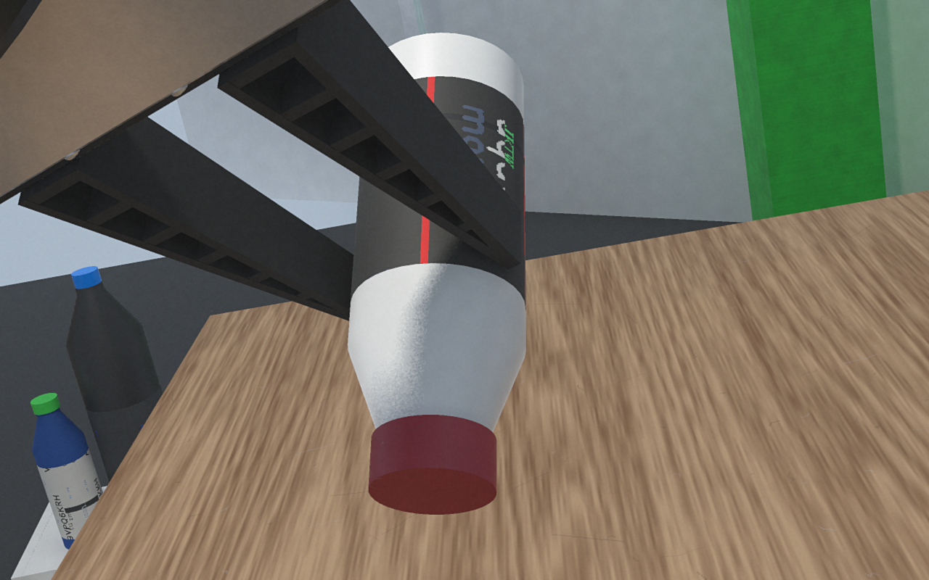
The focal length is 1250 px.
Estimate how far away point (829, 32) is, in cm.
282.2
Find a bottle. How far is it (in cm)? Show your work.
Location: (440, 299)
Edges: (353, 273), (525, 273)
Apparent span = 525 − 353 = 172 px
Physical span ≈ 4.3 cm
Depth = focal length × physical span / apparent span = 1250 × 4.3 / 172 = 31.2 cm
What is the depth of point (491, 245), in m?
0.297
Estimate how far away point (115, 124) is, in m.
0.247
